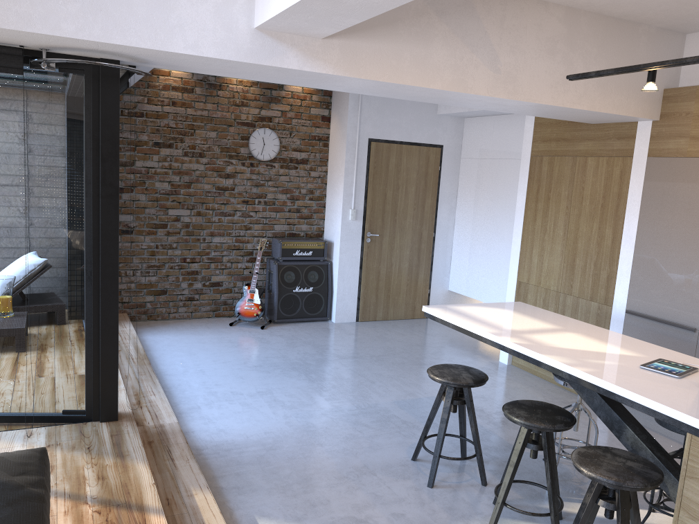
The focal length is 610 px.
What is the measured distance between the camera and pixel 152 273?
6591 millimetres

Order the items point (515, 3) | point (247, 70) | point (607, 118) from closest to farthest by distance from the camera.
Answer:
point (247, 70) < point (515, 3) < point (607, 118)

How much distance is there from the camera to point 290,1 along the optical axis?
263 centimetres

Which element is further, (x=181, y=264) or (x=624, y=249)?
(x=181, y=264)

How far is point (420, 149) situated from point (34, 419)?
5.07 meters

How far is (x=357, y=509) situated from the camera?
320 centimetres

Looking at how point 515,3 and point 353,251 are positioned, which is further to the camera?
point 353,251

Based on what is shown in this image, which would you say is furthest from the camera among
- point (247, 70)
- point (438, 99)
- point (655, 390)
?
point (438, 99)

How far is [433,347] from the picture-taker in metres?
6.35

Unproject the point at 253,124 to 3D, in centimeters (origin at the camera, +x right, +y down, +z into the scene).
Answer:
(-106, -152, 681)

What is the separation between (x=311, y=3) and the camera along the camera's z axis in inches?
101

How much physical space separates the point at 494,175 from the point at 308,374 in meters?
3.24

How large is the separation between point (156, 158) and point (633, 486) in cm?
547

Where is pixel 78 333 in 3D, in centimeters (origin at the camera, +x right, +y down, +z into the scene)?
(-156, 41, 352)

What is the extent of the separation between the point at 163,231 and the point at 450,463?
4.13 m

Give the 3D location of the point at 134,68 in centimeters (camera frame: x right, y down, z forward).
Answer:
(-111, -100, 317)

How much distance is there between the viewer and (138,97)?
6.25m

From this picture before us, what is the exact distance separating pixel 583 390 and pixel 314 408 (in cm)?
201

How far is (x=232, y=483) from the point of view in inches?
133

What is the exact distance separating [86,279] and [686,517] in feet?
10.3

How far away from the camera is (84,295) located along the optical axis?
3498 millimetres

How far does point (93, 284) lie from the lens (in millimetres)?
3460

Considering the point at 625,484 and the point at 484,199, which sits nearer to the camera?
the point at 625,484
